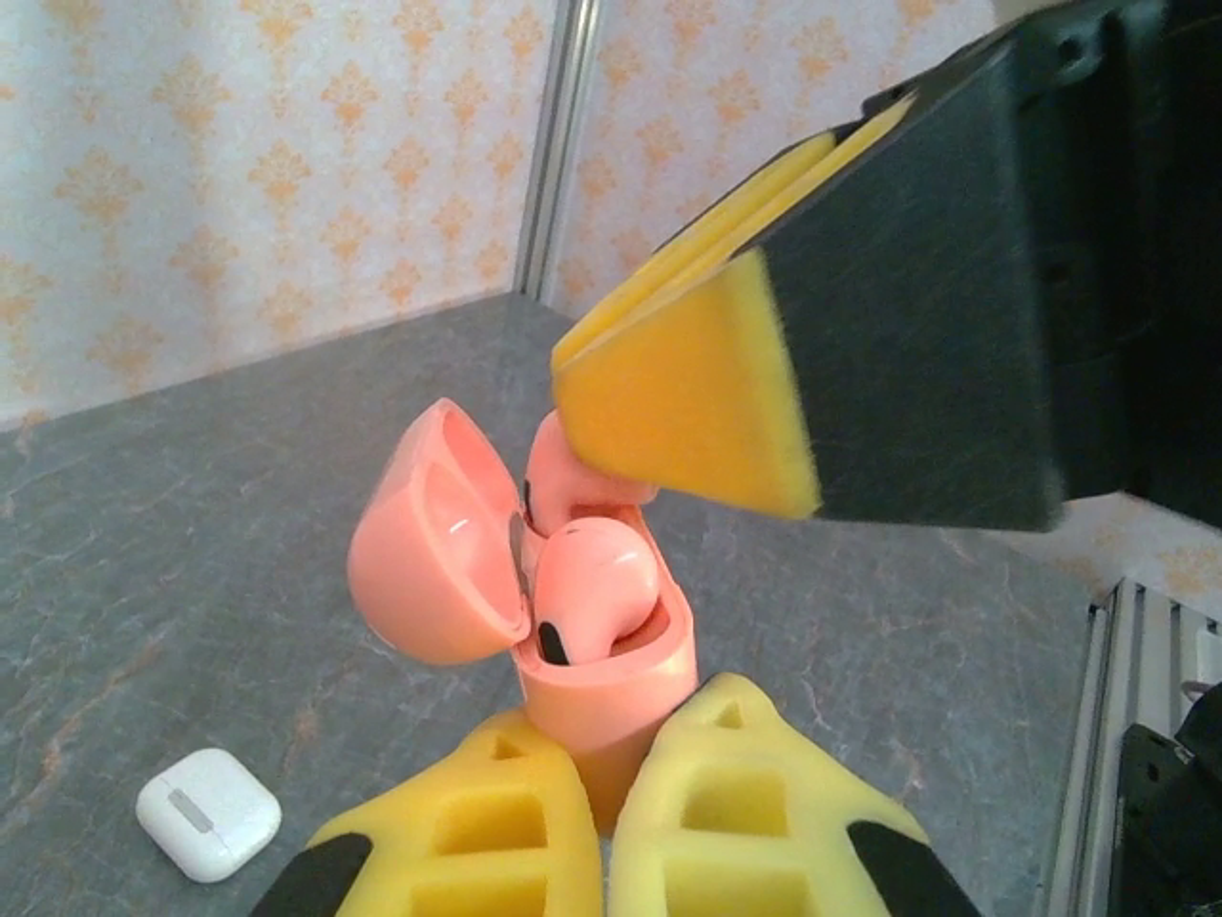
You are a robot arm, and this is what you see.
Determine the 3D coordinates of the pink earbud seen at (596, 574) in the camera frame, defined as x right, y down, z forward, and express them in mm.
Answer: (-1, 13, 84)
